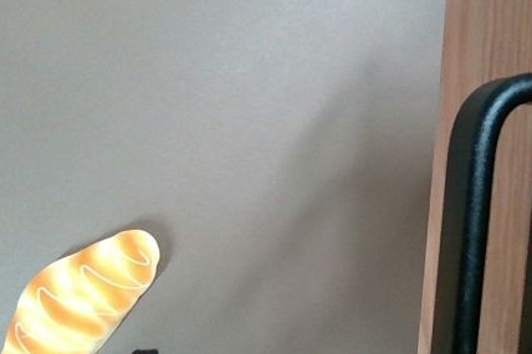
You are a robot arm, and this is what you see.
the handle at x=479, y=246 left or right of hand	Right
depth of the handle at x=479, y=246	4.3 inches
